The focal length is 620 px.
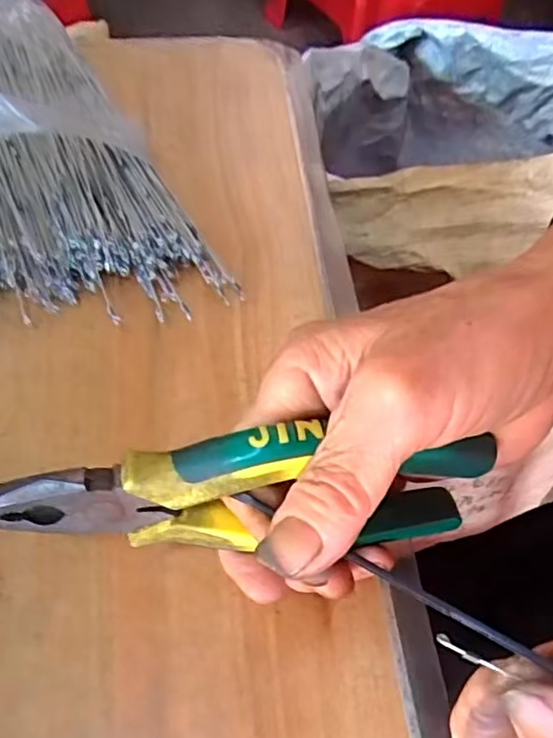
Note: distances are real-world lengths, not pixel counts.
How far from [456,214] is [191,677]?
13.95 inches

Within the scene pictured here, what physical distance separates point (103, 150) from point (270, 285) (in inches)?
4.15

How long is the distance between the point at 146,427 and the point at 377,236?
0.826 feet

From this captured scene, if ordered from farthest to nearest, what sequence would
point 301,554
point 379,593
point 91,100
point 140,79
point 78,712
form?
1. point 140,79
2. point 91,100
3. point 379,593
4. point 78,712
5. point 301,554

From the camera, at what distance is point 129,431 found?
26.8 centimetres

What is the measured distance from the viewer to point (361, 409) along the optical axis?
0.167 m

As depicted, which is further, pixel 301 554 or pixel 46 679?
pixel 46 679

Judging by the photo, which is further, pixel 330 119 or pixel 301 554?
pixel 330 119

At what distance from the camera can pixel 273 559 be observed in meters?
0.164

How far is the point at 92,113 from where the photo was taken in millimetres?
356

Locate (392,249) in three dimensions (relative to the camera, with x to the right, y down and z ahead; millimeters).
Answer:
(78, -72, 455)

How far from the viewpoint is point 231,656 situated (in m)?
0.210

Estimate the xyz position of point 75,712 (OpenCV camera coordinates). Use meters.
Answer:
(-0.071, 0.120, 0.194)

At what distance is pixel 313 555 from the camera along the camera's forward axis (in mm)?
165

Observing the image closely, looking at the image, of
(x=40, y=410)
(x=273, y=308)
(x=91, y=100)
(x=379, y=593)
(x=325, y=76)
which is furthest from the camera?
(x=325, y=76)

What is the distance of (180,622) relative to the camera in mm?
216

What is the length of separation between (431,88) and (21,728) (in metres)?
0.695

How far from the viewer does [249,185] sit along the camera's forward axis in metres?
0.365

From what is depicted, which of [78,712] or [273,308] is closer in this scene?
[78,712]

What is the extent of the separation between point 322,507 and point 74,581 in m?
0.115

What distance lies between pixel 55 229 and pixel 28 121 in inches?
1.85

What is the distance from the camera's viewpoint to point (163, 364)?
28.6cm

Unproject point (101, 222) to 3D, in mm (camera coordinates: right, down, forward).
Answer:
(-84, -64, 320)
